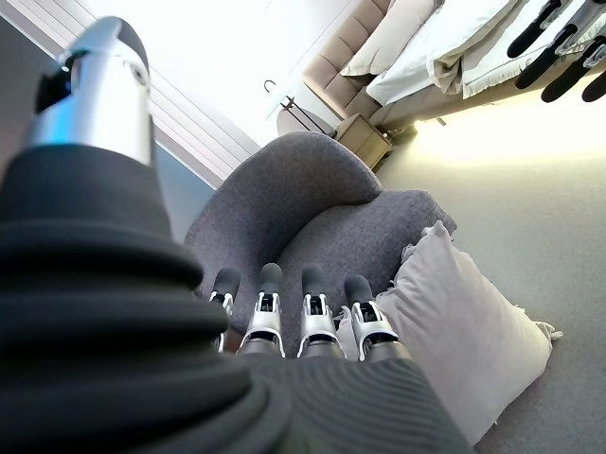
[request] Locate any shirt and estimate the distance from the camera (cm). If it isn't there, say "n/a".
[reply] n/a
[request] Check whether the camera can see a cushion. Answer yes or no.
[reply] yes
